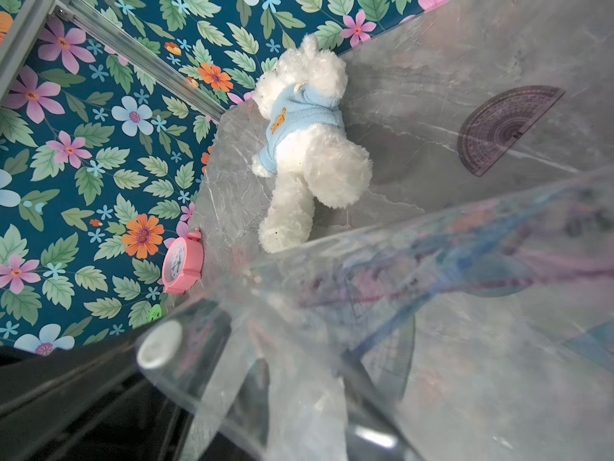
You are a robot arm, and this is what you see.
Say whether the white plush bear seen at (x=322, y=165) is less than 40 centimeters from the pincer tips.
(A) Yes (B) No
(A)
